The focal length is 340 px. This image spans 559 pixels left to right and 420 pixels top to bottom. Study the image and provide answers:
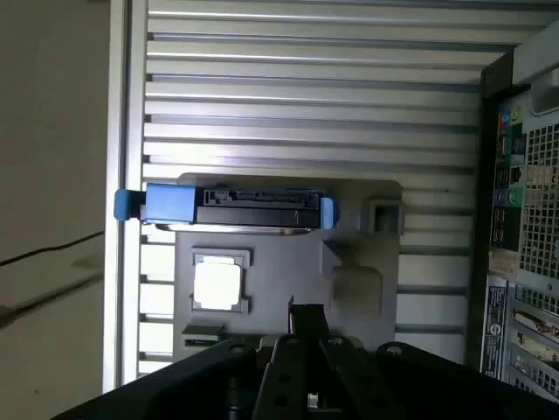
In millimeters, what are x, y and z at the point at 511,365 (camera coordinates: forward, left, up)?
(306, -208, -138)

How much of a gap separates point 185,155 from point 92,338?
1066 mm

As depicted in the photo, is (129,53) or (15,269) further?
(15,269)

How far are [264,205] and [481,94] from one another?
0.276 meters

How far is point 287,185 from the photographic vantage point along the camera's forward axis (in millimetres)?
336

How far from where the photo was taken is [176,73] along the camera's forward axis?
0.337 metres

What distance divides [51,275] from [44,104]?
564 millimetres

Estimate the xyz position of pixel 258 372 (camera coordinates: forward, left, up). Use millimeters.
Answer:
(100, 7, -47)

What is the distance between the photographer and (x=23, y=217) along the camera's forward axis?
112.5 cm

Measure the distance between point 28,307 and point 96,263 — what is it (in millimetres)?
273

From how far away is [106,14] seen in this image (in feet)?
3.653

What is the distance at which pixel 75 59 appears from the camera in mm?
1111

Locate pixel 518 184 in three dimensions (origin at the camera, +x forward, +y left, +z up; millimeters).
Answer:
(283, -198, 23)

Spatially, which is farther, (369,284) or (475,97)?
(475,97)

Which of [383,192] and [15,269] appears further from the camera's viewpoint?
[15,269]

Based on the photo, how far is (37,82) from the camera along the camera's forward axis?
1115 millimetres

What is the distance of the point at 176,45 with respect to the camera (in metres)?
0.336

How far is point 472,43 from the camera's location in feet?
1.083

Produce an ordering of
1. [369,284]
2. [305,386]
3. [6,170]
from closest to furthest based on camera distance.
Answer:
[305,386], [369,284], [6,170]

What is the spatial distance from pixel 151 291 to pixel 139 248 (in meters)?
0.046

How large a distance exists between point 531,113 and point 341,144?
15.6 centimetres

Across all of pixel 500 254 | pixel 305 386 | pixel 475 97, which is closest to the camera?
pixel 305 386

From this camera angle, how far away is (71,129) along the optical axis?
1116 millimetres
